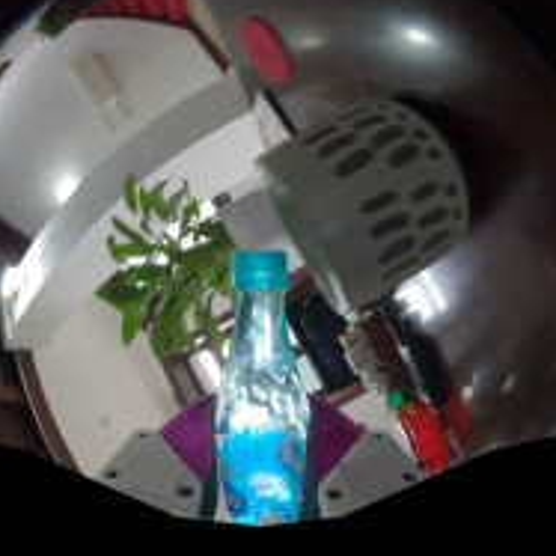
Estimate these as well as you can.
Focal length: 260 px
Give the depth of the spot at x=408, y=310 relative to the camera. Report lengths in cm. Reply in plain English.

The distance between the lens and the spot at x=408, y=310 is 29.9 cm.

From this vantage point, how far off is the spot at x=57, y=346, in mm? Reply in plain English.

The estimated depth of the spot at x=57, y=346 from the camera is 1944 mm.

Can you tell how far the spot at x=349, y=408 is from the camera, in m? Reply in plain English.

The camera sees the spot at x=349, y=408 at a depth of 2.974 m.

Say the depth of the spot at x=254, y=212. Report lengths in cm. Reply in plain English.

The camera is separated from the spot at x=254, y=212 by 53.0 cm.

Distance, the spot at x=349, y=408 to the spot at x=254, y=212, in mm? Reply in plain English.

Going straight from the spot at x=349, y=408 to the spot at x=254, y=212 covers 3202 mm.

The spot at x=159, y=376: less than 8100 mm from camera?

Yes.

